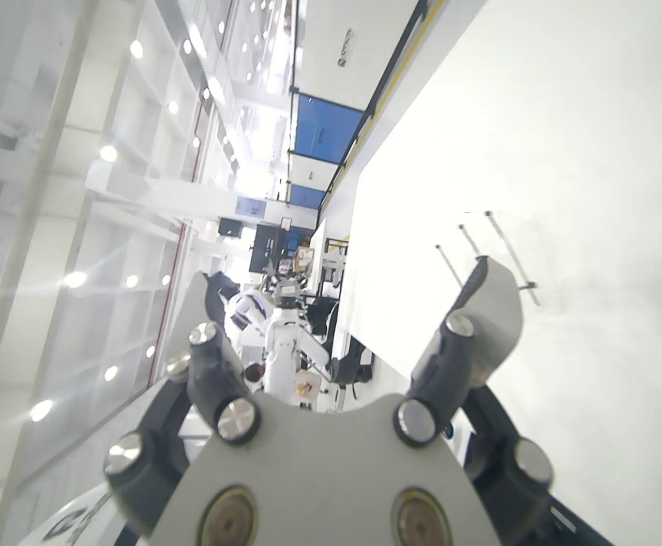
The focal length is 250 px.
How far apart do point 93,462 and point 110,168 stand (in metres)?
5.444

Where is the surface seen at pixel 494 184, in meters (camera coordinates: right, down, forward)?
(0.196, -0.093, 0.289)

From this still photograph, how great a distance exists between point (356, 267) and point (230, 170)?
22.432 ft

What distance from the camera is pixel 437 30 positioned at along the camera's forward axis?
161.6 centimetres

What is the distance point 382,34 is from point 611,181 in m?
2.627

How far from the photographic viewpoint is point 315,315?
2764mm

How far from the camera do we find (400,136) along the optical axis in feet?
1.886

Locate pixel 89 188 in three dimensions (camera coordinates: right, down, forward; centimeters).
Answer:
(-473.9, -137.0, 440.1)

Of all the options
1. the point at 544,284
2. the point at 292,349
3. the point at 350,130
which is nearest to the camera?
the point at 544,284

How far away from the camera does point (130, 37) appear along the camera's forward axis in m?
4.448

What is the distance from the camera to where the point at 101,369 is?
14.741ft

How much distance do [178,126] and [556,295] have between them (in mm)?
7423

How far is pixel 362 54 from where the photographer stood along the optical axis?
2.171 metres

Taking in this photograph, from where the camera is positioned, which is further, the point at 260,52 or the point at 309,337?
the point at 260,52

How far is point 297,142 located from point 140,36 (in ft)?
15.690

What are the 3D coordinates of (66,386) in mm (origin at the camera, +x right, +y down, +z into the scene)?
(-4660, 2195, 3920)

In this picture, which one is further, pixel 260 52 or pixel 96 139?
pixel 260 52

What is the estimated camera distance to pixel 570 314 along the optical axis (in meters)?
0.190

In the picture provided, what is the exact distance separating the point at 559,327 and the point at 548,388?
52mm

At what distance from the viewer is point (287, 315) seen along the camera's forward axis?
0.683m

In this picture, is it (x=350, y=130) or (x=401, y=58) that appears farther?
(x=350, y=130)

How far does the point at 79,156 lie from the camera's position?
4439mm

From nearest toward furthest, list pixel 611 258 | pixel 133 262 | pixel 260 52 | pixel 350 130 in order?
pixel 611 258 → pixel 350 130 → pixel 133 262 → pixel 260 52
